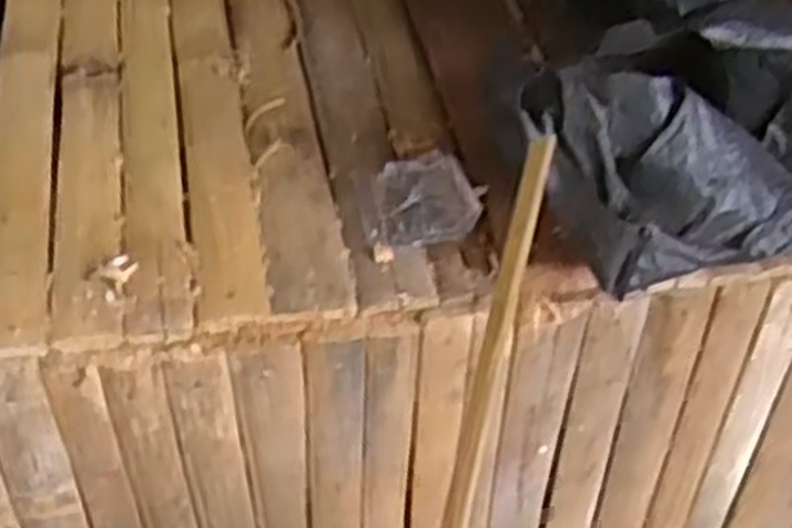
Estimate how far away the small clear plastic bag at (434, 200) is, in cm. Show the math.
Opposite edges: (370, 202), (481, 202)
Actual size ≈ 5.5 cm
Apparent size = 481 - 370 = 111 px
Focal length ≈ 1080 px
Depth = focal length × actual size / apparent size = 1080 × 5.5 / 111 = 53.5 cm
